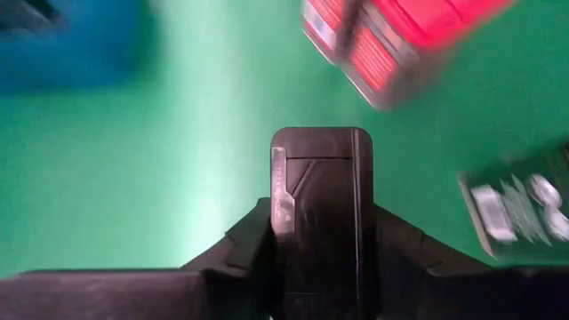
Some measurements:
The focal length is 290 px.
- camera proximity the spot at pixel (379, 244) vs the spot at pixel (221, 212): spot at pixel (379, 244)
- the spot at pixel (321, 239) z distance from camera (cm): 8.6
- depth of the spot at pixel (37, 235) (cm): 19.1
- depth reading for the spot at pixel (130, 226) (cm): 19.3
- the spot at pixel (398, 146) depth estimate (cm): 20.8
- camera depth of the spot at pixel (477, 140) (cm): 21.0
